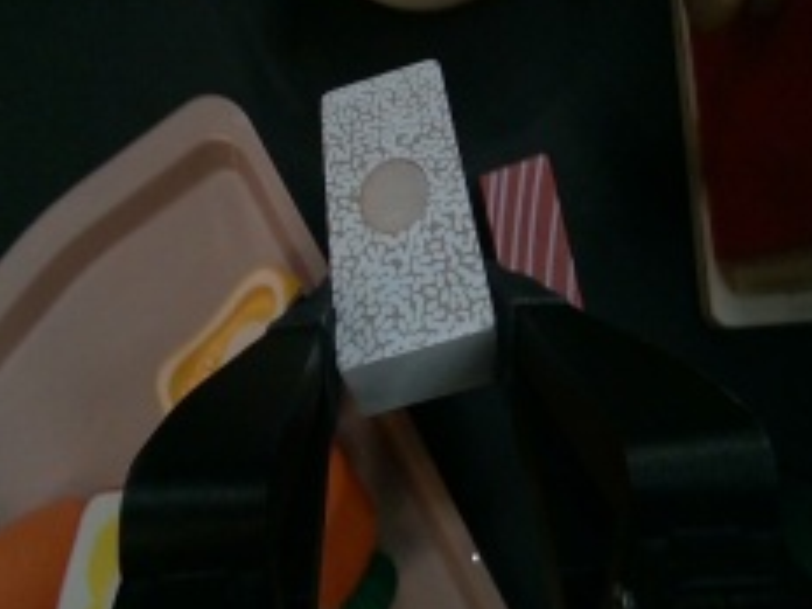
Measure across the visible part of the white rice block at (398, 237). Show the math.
True span ≈ 3.4 cm
Edge pixels: (331, 252), (475, 222)
Span in pixels = sqrt((475 - 331)^2 + (252 - 222)^2) = 147 px
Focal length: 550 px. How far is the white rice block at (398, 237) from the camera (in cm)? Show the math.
Depth = focal length * true span / span in pixels = 550 * 3.4 / 147 = 12.7 cm
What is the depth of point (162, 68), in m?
0.21
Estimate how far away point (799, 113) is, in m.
0.14
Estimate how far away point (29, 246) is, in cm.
19.7
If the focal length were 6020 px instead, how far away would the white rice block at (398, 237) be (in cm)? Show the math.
Depth = focal length * true span / span in pixels = 6020 * 3.4 / 147 = 139.2 cm
